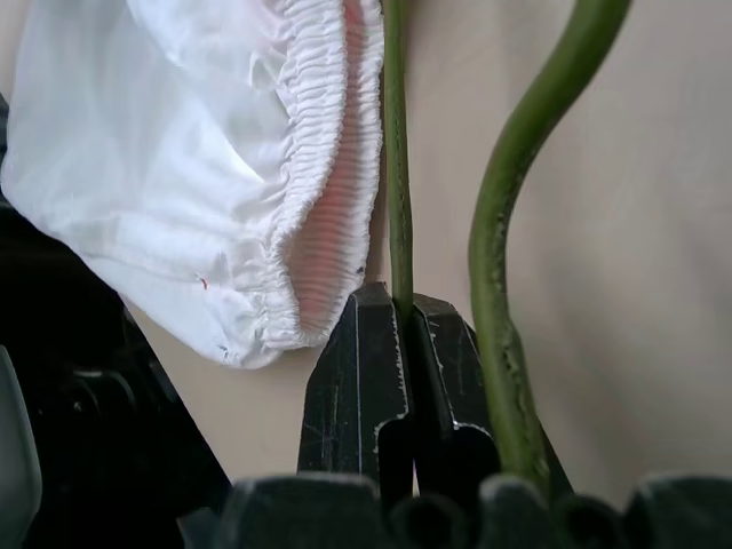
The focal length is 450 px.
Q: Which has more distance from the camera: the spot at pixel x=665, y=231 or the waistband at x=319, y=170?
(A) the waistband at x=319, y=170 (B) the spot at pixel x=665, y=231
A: A
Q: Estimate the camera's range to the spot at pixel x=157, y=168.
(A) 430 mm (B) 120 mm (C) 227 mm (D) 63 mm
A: C
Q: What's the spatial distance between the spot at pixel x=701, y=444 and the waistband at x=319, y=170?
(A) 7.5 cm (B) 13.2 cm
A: B
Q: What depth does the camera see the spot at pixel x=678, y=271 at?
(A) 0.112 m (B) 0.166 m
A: A
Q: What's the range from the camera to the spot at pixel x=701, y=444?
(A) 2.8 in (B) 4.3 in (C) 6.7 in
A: B
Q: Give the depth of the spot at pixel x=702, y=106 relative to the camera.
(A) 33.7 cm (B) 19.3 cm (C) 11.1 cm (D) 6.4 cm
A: C
